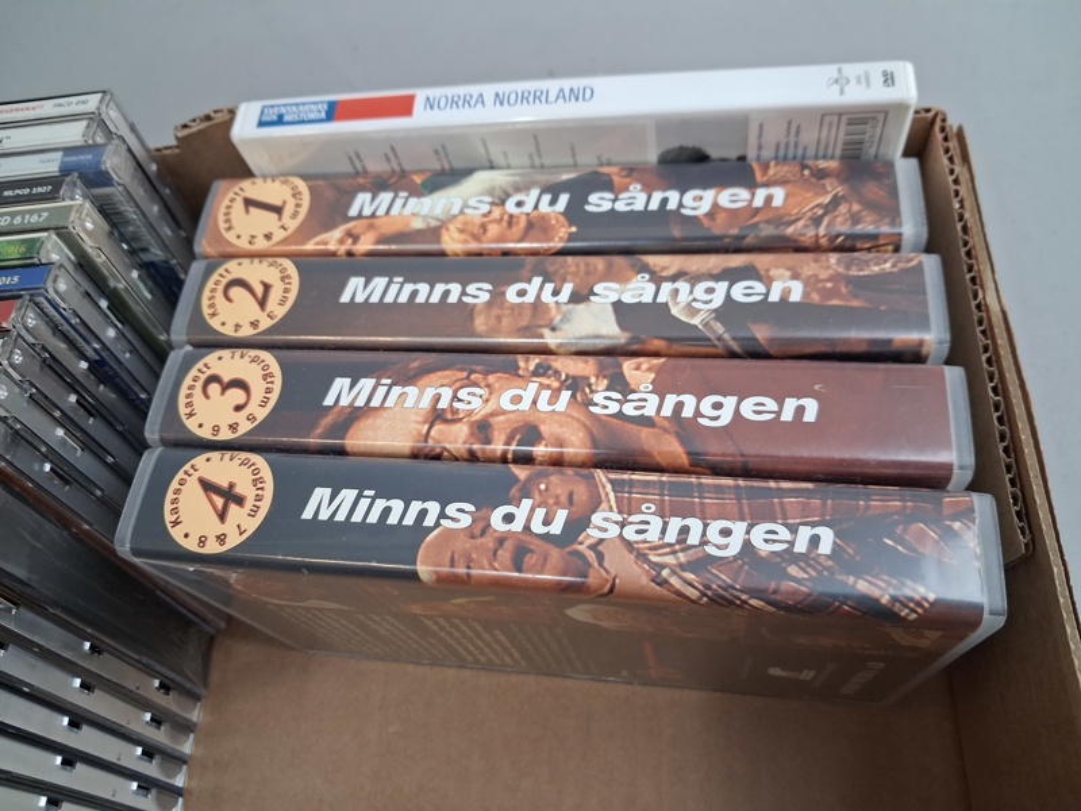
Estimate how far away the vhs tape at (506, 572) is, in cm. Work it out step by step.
Opposite edges: (115, 544), (1009, 600)
Actual size: about 26.4 cm
Size in pixels = sqrt((1009 - 115)^2 + (600 - 544)^2) = 896 px
Focal length: about 840 px
Depth = focal length * actual size / size in pixels = 840 * 26.4 / 896 = 24.8 cm
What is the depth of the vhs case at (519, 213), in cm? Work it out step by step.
Opposite edges: (201, 218), (921, 204)
Actual size: about 24.9 cm
Size in pixels = sqrt((921 - 201)^2 + (218 - 204)^2) = 720 px
Depth = focal length * actual size / size in pixels = 840 * 24.9 / 720 = 29.1 cm
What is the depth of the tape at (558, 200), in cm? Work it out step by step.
Opposite edges: (202, 213), (923, 204)
Actual size: about 24.9 cm
Size in pixels = sqrt((923 - 202)^2 + (213 - 204)^2) = 721 px
Depth = focal length * actual size / size in pixels = 840 * 24.9 / 721 = 29.0 cm
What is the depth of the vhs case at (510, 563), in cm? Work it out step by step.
Opposite edges: (117, 546), (1008, 601)
Actual size: about 26.2 cm
Size in pixels = sqrt((1008 - 117)^2 + (601 - 546)^2) = 893 px
Depth = focal length * actual size / size in pixels = 840 * 26.2 / 893 = 24.6 cm
